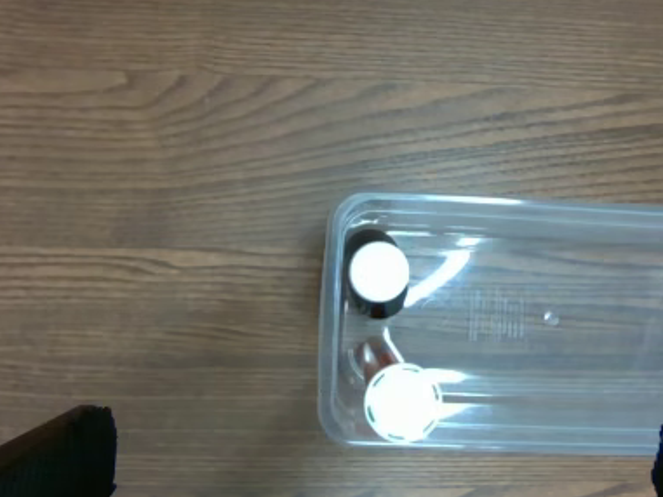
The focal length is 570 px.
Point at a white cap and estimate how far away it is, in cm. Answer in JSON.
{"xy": [402, 391], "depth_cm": 24.4}
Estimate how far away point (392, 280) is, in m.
0.274
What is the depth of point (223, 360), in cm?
37.4
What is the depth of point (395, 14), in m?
0.408
